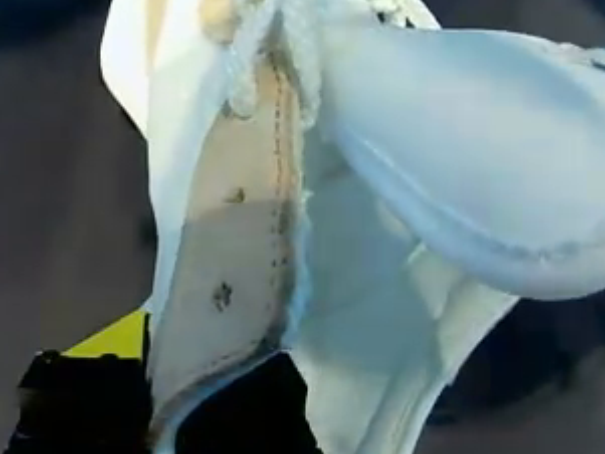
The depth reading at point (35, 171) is 250 mm.
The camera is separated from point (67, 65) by 242 mm.
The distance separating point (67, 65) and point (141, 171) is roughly 95 mm.
